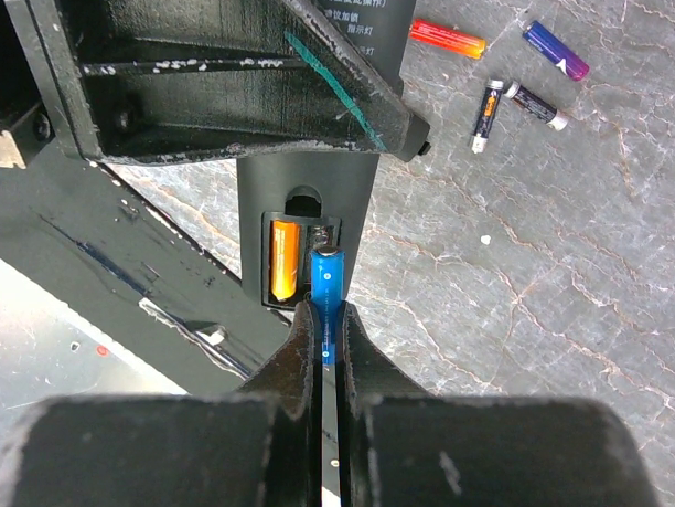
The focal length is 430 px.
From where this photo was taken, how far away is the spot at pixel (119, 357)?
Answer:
The spot at pixel (119, 357) sits about 0.356 meters away.
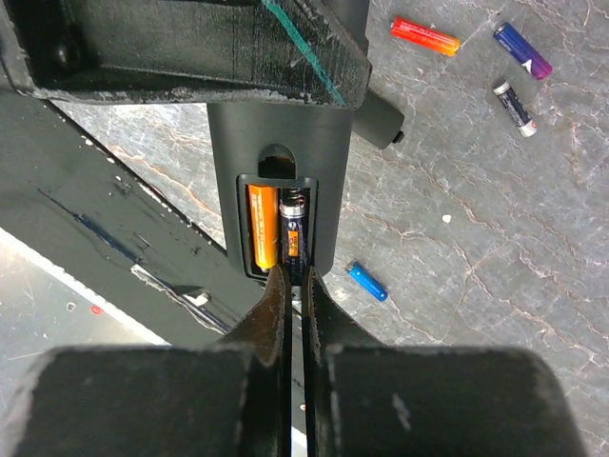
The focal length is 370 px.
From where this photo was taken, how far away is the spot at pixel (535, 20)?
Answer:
The spot at pixel (535, 20) sits about 0.226 meters away.
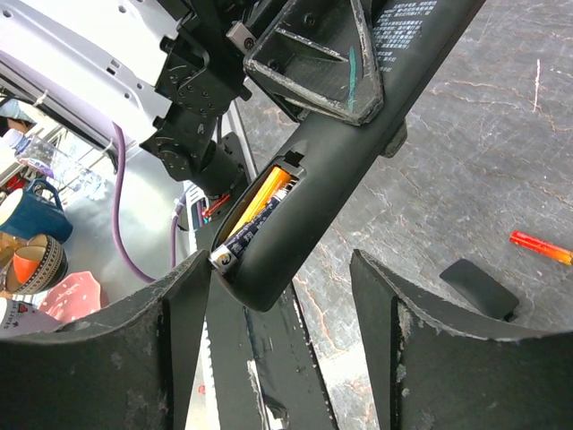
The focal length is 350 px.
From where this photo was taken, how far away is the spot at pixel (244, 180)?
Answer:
The spot at pixel (244, 180) sits about 0.488 meters away.
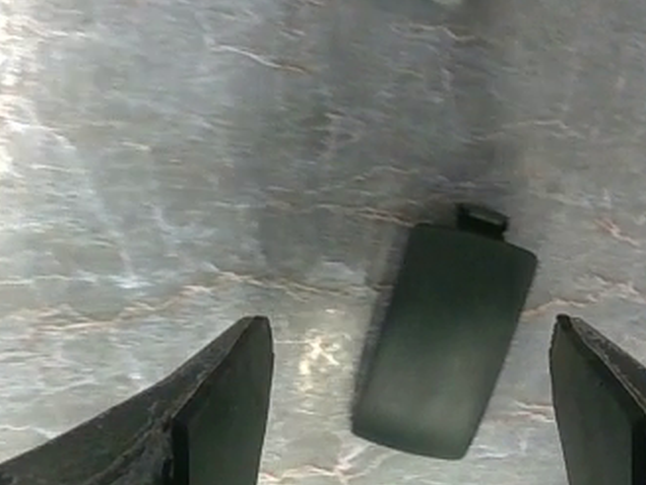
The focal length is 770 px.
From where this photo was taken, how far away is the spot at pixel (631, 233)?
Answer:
The spot at pixel (631, 233) sits about 0.163 meters away.
